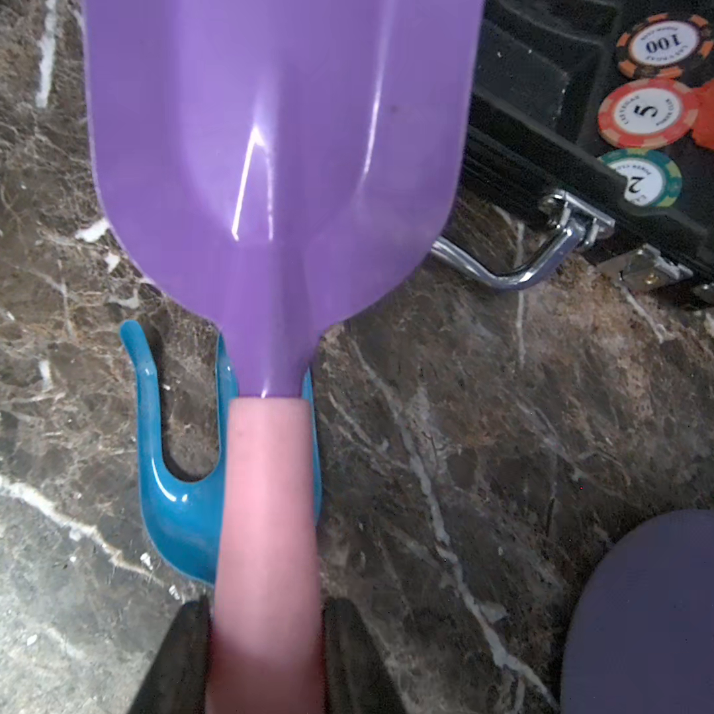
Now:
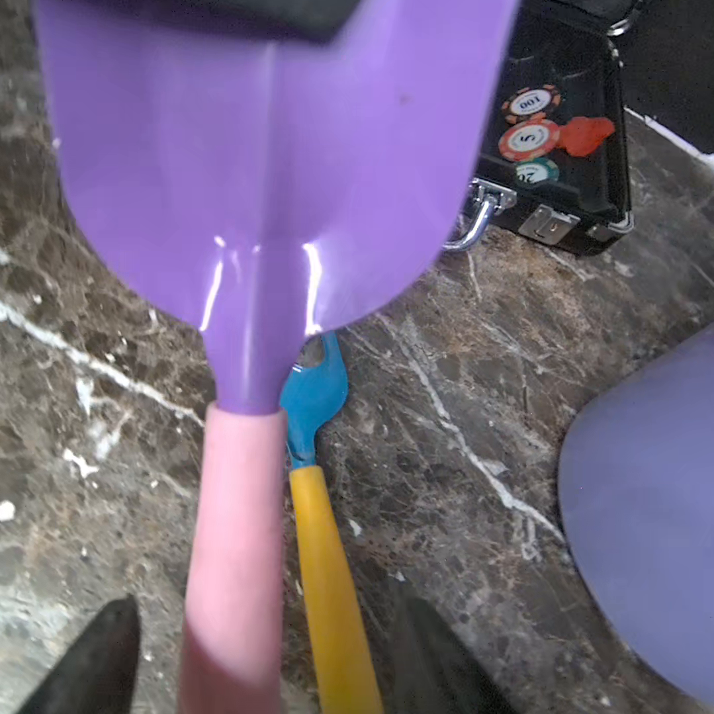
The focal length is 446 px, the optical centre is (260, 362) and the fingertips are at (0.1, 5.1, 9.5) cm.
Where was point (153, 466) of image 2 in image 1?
[31, 613]
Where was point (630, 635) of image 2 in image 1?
out of view
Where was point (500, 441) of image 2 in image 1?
[507, 576]
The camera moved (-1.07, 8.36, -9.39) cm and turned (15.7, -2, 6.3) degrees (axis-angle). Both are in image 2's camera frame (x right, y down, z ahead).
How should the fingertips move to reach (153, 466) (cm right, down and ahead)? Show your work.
In image 1: (31, 613)
Lens distortion: small
Corrected for the turn = (31, 613) rotated by (-15.7, 2, -6.3) degrees = (41, 833)
Parallax in y = 833 - 466 = 367 px
Pixels from centre = 833 - 362 = 471 px
Depth = (focal length · move down - pixels from centre · move ahead) / parallax = (446 · 8.36 - 471 · (-9.39)) / 367 = (3728.56 - (-4422.69)) / 367 = 8151.25 / 367 = 22.2 cm
Right of the camera ≈ -5.4 cm
Down from the camera ≈ 4.8 cm
From the fingertips = (right, down, depth) - fingertips = (-5.4, 4.8, 22.2) - (0.1, 5.1, 9.5) = (-5.5, -0.3, 12.7) cm
Between the fingers? no
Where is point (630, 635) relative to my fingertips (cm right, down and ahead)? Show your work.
In image 1: out of view, so can't triangulate
Depth by eye ≈ 21.2 cm
Right of the camera ≈ 17.7 cm
Down from the camera ≈ 12.1 cm
From the fingertips = (right, down, depth) - fingertips = (17.7, 12.1, 21.2) - (0.1, 5.1, 9.5) = (17.6, 7.0, 11.7) cm
Between the fingers? no
